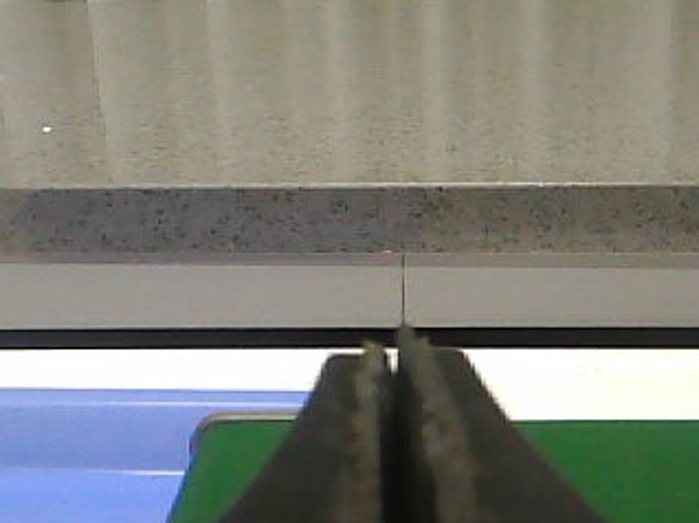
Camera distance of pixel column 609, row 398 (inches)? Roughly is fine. around 22 inches
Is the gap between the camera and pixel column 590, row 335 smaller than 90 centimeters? yes
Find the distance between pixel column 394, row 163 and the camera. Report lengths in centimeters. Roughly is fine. around 60 centimeters
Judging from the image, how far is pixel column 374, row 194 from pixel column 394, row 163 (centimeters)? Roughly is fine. around 4 centimeters
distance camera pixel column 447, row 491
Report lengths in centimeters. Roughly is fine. around 9 centimeters
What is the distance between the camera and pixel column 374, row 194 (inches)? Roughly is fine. around 23 inches
